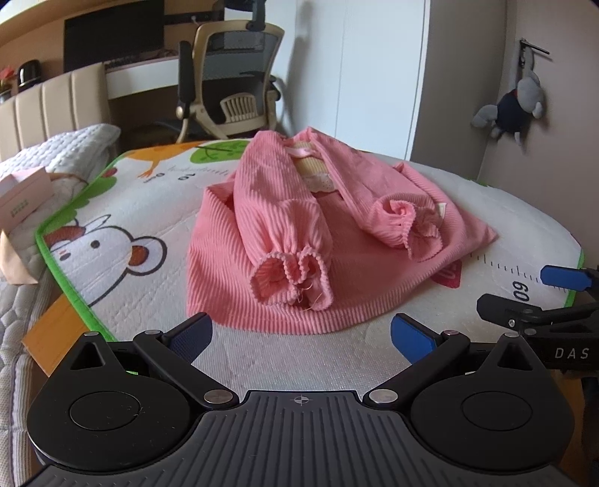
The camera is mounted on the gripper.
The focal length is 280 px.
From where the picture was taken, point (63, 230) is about 31.5 cm away.
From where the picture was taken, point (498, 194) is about 41.8 cm away.
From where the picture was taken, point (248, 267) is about 21.2 cm away.
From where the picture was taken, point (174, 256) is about 26.3 cm away.
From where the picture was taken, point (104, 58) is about 110.8 cm away.
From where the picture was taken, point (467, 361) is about 7.6 cm away.
